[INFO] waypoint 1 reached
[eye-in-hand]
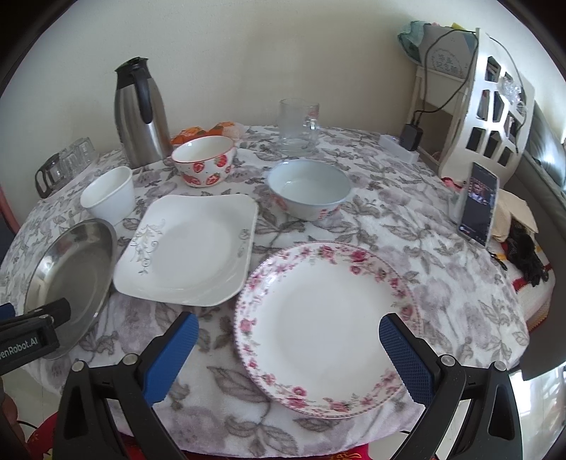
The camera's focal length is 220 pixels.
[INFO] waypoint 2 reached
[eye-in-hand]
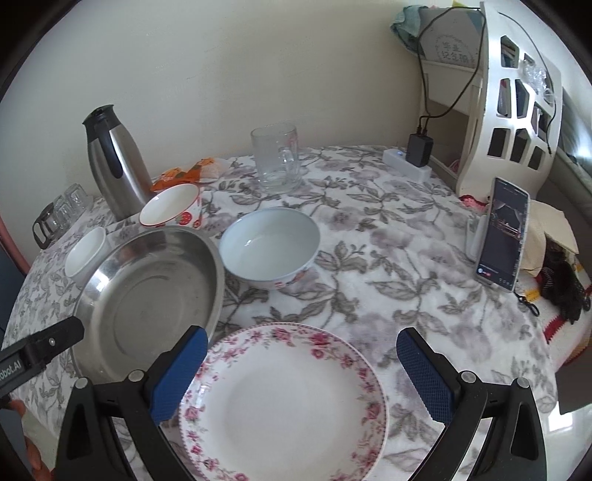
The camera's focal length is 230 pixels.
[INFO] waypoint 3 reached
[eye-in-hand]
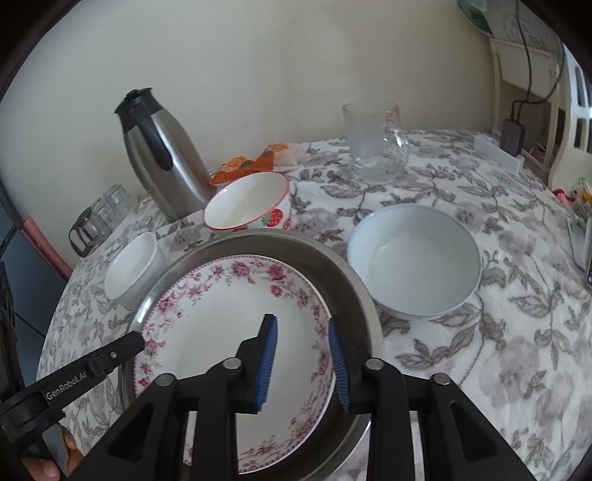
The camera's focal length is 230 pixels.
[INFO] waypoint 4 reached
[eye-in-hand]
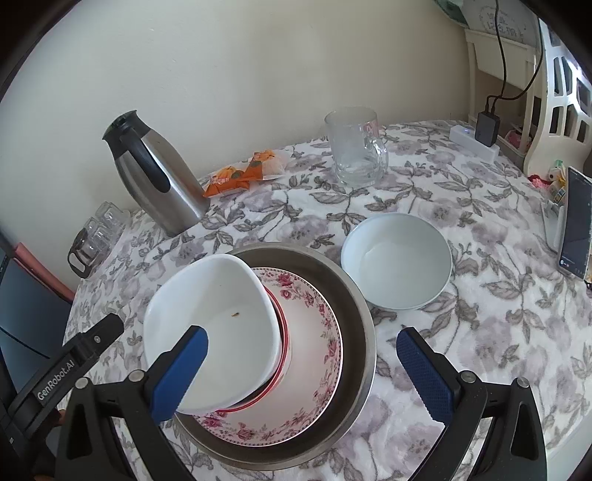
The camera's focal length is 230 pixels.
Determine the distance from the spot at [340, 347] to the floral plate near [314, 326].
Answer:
42 mm
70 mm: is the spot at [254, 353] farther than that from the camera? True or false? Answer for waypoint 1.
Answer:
true
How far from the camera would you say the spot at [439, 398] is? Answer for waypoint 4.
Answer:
61 mm
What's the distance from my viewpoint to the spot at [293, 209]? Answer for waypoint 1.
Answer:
253 mm
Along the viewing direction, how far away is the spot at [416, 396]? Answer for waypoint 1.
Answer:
59 mm
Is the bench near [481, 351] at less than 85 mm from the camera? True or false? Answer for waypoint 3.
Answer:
false
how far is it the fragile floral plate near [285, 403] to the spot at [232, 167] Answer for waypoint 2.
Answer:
494 mm
